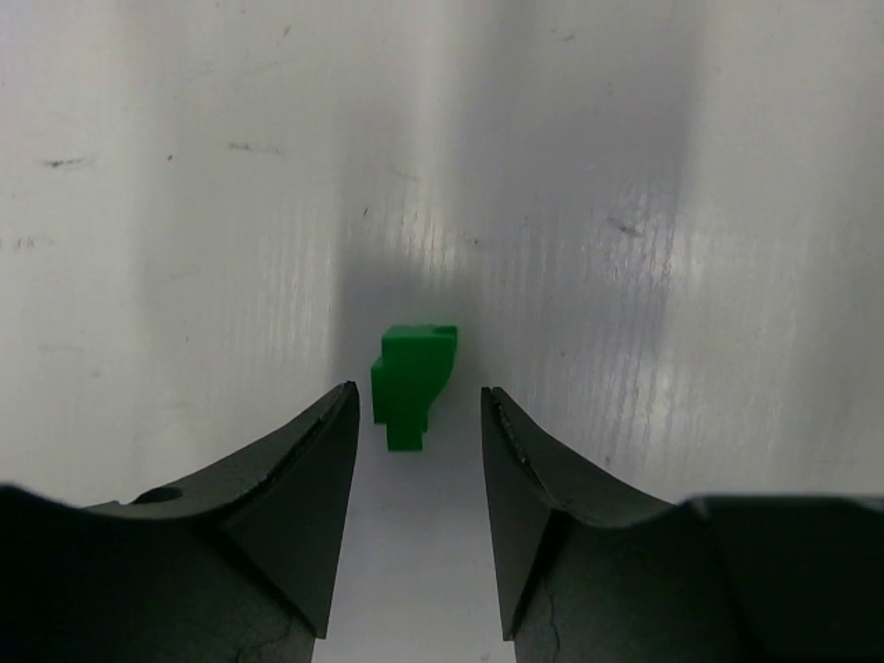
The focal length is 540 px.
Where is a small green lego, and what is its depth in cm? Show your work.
Pixel: (412, 369)
Edges: (372, 372), (439, 394)
Size in the image = √((439 − 372)² + (394 − 372)²) = 71 px
Real size ≈ 1.8 cm
Depth = focal length × real size ÷ size in the image = 540 × 1.8 ÷ 71 = 13.7 cm
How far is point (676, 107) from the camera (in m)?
0.137
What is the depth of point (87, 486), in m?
0.173
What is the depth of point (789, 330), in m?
0.147
